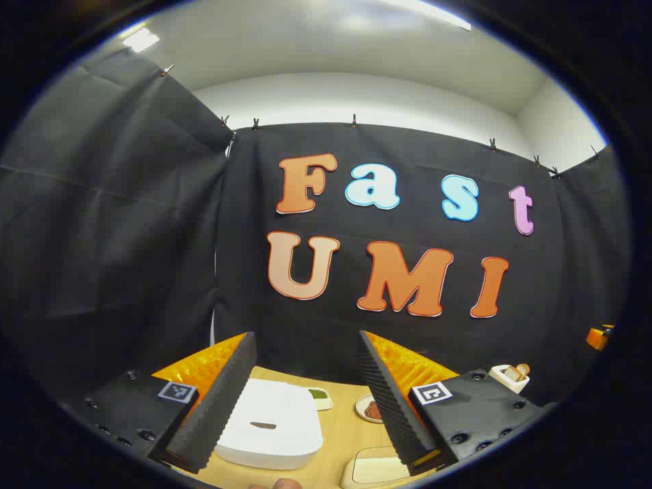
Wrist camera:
> How far into the scene is the spot at pixel (447, 113), counting from the camera (inches)? Just the number.
35.9
> How far into the scene is the spot at pixel (465, 252), counting from the camera (inches)? Just the number.
30.8
> How far into the scene is the spot at pixel (379, 165), counting from the camera (inches)? Just the number.
35.3
